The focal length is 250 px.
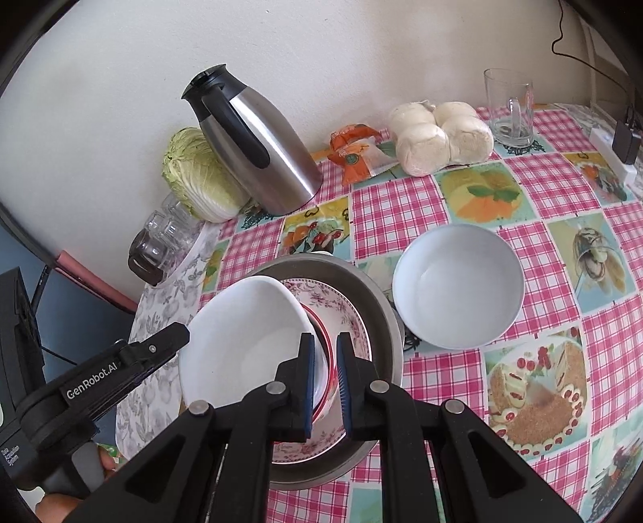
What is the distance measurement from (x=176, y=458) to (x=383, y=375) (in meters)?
0.150

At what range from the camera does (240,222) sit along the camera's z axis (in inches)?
18.68

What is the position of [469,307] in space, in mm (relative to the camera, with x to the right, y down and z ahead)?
(131, 27, 187)

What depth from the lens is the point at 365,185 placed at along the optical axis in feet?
1.156

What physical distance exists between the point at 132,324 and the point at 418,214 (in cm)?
158.2

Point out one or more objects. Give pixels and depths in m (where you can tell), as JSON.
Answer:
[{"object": "plate", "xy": [350, 322], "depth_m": 0.214}, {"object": "orange packet", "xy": [354, 149], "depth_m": 0.342}, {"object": "glass mug", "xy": [510, 109]}]

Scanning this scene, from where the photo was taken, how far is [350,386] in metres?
0.078

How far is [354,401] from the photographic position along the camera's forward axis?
7.1 centimetres

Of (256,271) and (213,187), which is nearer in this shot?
(256,271)

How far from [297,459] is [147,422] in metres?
0.402

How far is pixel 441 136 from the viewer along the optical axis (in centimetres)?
25.1

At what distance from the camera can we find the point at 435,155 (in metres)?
0.274

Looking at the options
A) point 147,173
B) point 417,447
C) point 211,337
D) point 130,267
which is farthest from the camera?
point 147,173

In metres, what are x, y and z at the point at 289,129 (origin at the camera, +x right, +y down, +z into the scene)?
(-0.048, -0.232, 0.338)

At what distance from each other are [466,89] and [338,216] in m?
0.414

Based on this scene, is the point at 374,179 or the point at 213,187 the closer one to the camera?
the point at 374,179

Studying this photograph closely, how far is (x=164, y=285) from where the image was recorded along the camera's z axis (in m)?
0.510

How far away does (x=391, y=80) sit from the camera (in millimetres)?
355
